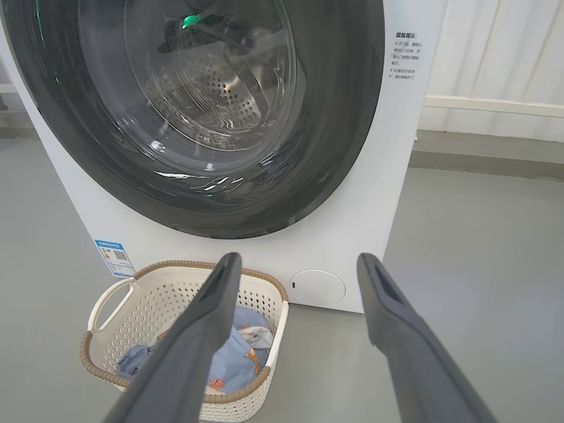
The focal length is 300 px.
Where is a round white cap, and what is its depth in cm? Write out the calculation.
Location: (317, 288)
Opposite edges: (289, 284), (345, 292)
Apparent span = sqrt((345 - 289)^2 + (292 - 284)^2) = 57 px
Real span: about 10.5 cm
Distance from the camera = focal length * real span / apparent span = 300 * 10.5 / 57 = 55.3 cm
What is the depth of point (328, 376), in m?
0.487
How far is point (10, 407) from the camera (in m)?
0.445
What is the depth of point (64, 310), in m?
0.596
